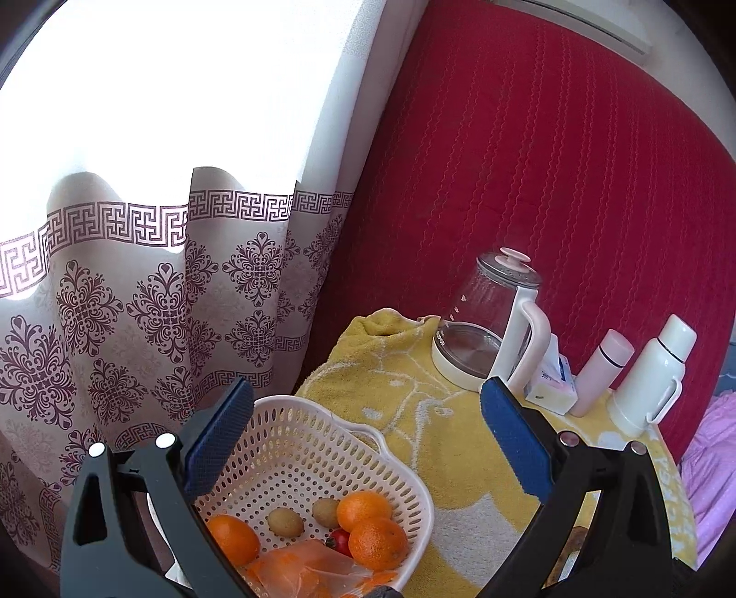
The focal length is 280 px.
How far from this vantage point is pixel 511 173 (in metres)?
0.698

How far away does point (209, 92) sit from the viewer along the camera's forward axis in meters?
0.293

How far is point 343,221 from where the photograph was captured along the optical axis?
87.8 centimetres

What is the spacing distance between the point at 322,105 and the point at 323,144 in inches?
3.79

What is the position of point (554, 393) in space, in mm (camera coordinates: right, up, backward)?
(309, -151, -369)

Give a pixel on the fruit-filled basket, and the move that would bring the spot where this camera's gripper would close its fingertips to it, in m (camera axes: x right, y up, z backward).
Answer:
(405, 479), offset (0.032, -0.103, -0.057)

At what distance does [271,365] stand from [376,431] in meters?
0.478

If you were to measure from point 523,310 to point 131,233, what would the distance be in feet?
1.639

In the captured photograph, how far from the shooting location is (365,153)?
80.4 cm

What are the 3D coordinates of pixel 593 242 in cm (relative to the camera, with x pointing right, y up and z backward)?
(69.1, 18.0, -63.8)

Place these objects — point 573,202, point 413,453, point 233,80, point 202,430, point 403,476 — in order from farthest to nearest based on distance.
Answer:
point 573,202 → point 233,80 → point 413,453 → point 403,476 → point 202,430

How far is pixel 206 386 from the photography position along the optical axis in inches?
22.17

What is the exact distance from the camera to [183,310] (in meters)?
0.325

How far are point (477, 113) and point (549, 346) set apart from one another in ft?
2.371

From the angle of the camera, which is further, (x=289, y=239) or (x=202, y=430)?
(x=289, y=239)

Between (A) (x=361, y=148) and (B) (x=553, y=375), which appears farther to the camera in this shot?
(A) (x=361, y=148)

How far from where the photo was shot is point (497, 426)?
3.61 inches

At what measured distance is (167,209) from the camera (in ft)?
0.829
